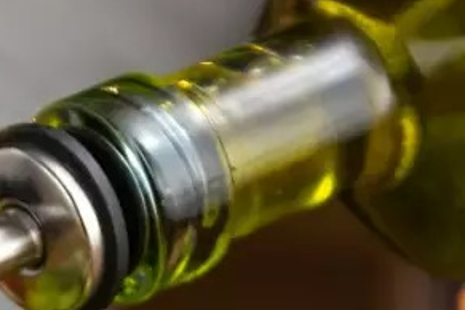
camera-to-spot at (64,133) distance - 62 cm
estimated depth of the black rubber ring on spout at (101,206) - 62 cm
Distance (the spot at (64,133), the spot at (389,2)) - 12 cm
